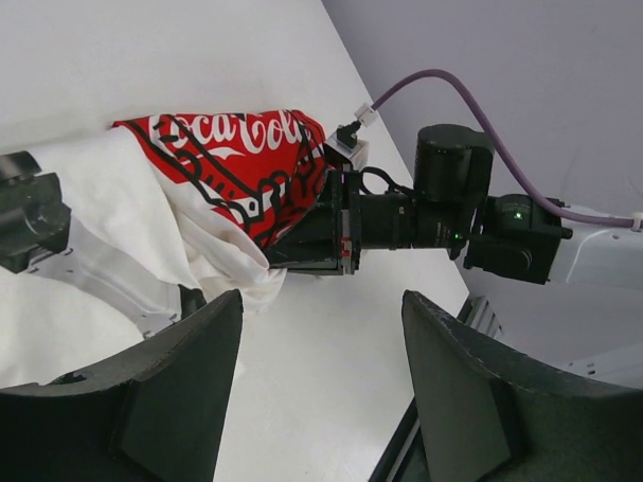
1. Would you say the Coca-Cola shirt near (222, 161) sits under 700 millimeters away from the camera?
Yes
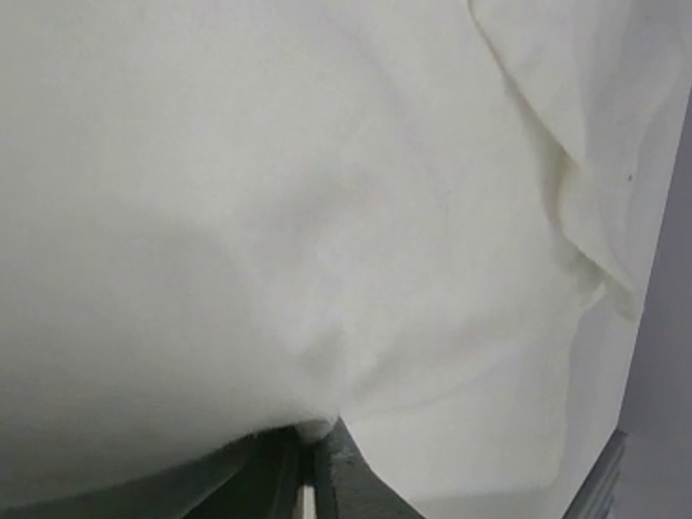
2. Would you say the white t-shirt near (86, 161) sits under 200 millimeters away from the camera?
Yes
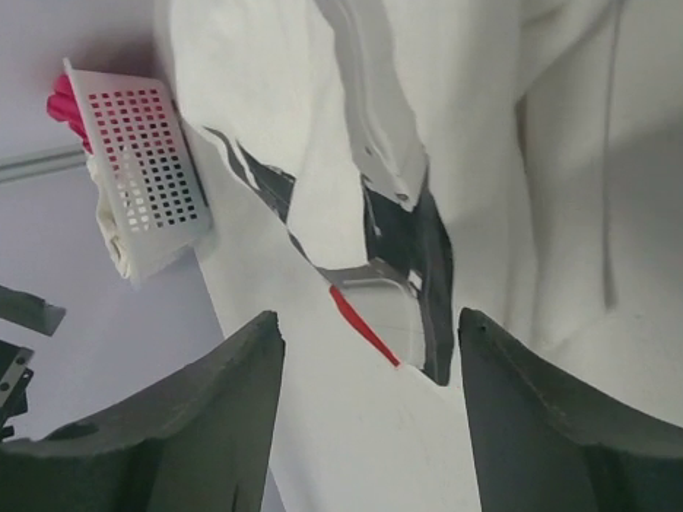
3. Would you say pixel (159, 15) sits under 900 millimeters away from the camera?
Yes
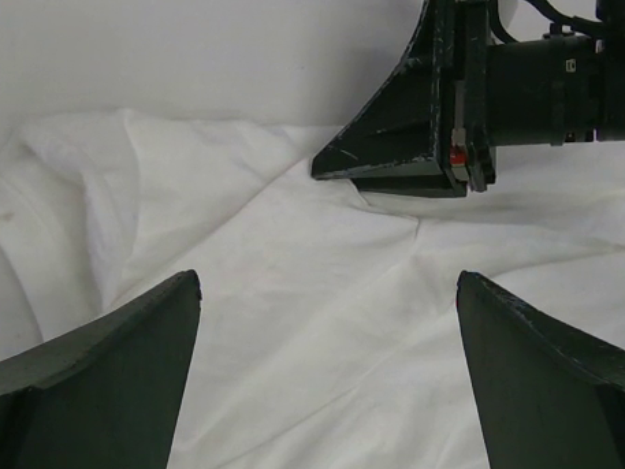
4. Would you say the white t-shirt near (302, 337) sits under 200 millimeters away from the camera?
No
